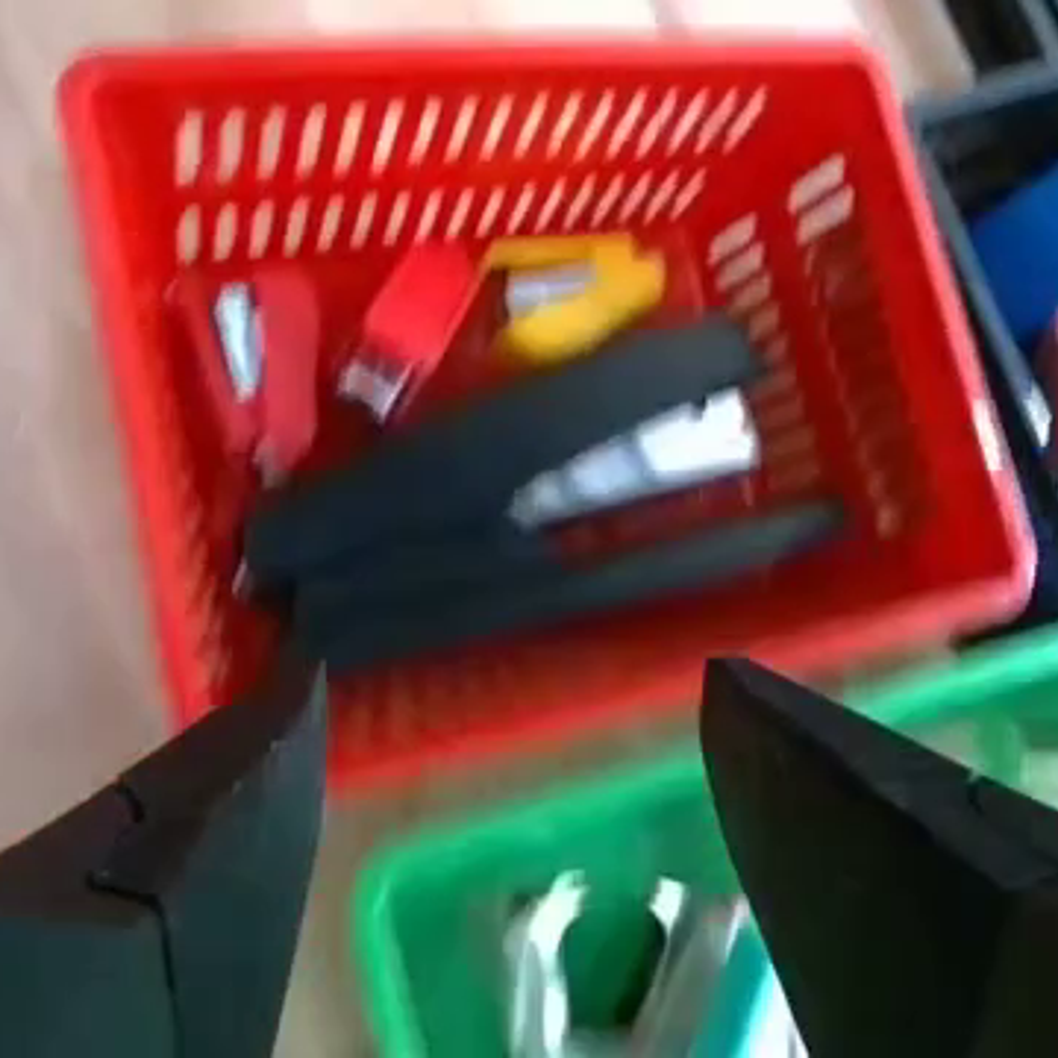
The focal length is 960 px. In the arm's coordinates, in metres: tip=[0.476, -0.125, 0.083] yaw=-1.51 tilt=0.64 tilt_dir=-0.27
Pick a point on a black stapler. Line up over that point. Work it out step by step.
Black stapler: pixel (542, 504)
Spot straight below the gripper: (438, 711)
Error right in the picture ≈ 0.027 m
Error up in the picture ≈ 0.042 m
Picture right, in the arm's axes = (cos(yaw), sin(yaw)) = (cos(-1.51), sin(-1.51)) = (0.061, -0.998)
Picture up, in the arm's axes = (-sin(yaw), cos(yaw)) = (0.998, 0.061)
Move = error right × picture right + error up × picture up = 0.027 × (0.061, -0.998) + 0.042 × (0.998, 0.061) = (0.044, -0.024) m
New position = tip + move = (0.476, -0.125) + (0.044, -0.024) = (0.520, -0.149) m
Distance to move = √(0.044² + (-0.024)²) = 0.050 m
Already lined up (within 0.02 m)? 0.050 ≥ 0.02, so no
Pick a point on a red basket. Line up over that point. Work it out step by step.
Red basket: pixel (659, 692)
Spot straight below the gripper: (438, 711)
Error right in the picture ≈ 0.035 m
Error up in the picture ≈ 0.004 m
Picture right, in the arm's axes = (cos(yaw), sin(yaw)) = (cos(-1.51), sin(-1.51)) = (0.061, -0.998)
Picture up, in the arm's axes = (-sin(yaw), cos(yaw)) = (0.998, 0.061)
Move = error right × picture right + error up × picture up = 0.035 × (0.061, -0.998) + 0.004 × (0.998, 0.061) = (0.006, -0.035) m
New position = tip + move = (0.476, -0.125) + (0.006, -0.035) = (0.482, -0.160) m
Distance to move = √(0.006² + (-0.035)²) = 0.036 m
Already lined up (within 0.02 m)? 0.036 ≥ 0.02, so no
